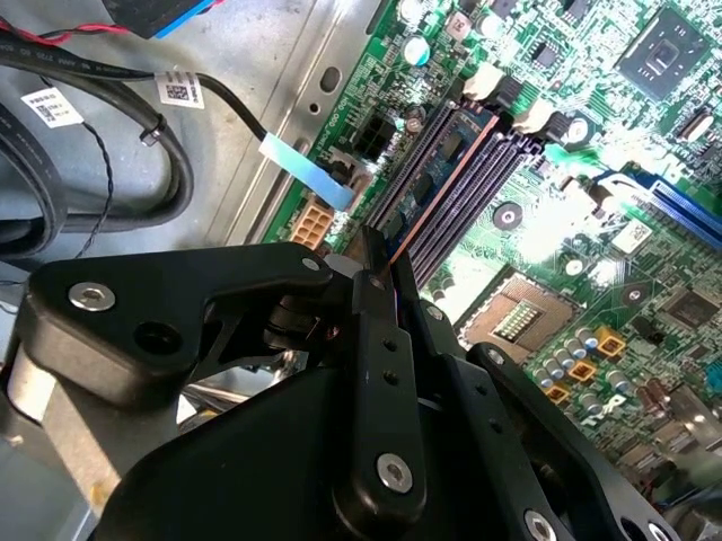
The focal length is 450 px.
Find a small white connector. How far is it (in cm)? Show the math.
Pixel: (313, 221)
Opposite edges: (298, 216), (327, 232)
Size in the image = √((327 − 298)² + (232 − 216)²) = 33 px
Actual size ≈ 1.2 cm
Depth = focal length × actual size / size in the image = 450 × 1.2 / 33 = 16.4 cm
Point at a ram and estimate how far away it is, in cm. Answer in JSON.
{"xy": [442, 158], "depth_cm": 15.8}
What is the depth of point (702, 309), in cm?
20.2
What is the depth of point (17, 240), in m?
0.17
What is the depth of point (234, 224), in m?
0.19
